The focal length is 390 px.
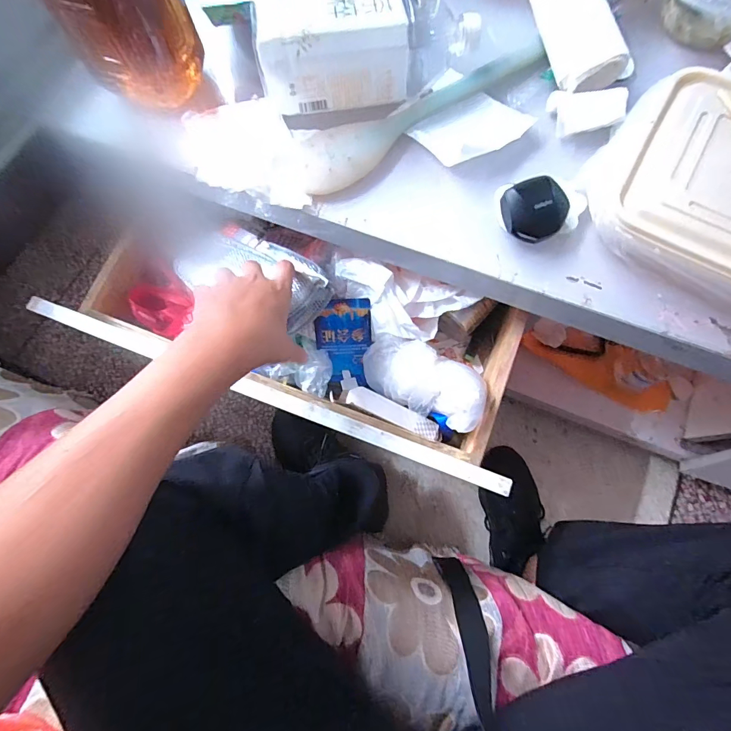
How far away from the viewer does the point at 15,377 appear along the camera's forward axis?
0.51 m

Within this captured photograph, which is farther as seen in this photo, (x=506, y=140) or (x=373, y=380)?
(x=373, y=380)

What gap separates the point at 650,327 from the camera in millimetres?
335

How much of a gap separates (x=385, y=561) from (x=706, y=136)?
517 millimetres

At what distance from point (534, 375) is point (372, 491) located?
35.8 cm

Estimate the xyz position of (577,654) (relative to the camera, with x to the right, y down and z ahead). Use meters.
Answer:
(0.213, 0.291, 0.389)

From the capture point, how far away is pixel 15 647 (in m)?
0.17

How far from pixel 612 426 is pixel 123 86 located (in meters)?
0.80

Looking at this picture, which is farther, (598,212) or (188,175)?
(188,175)

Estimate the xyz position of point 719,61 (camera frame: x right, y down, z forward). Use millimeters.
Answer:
(359, -308, 391)

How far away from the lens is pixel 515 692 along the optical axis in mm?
378

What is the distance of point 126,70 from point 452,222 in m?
0.34

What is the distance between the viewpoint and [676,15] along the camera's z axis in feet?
1.29

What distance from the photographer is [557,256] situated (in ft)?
1.15

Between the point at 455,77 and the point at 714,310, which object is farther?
the point at 455,77

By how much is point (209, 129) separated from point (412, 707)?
60.8 centimetres

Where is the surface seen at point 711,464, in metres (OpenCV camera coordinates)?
(0.523, 0.150, 0.584)

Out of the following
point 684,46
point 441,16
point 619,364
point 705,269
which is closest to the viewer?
point 705,269

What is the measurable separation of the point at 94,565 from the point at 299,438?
454 mm

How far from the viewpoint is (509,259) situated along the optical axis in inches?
13.78

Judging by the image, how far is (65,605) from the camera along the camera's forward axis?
0.632 feet

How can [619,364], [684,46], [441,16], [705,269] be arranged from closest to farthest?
[705,269], [441,16], [684,46], [619,364]

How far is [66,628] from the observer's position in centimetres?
19.4
